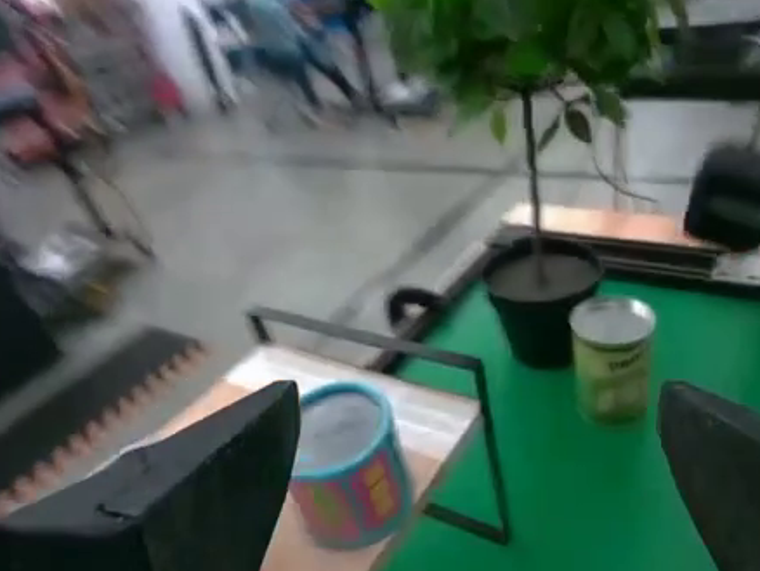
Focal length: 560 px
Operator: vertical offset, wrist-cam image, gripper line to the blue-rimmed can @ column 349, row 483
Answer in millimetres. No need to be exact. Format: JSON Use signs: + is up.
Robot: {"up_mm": -110}
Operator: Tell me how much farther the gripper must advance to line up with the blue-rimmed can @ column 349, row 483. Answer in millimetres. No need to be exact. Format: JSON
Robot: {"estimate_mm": 120}
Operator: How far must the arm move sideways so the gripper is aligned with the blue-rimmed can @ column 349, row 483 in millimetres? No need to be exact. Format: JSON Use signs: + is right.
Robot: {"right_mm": -48}
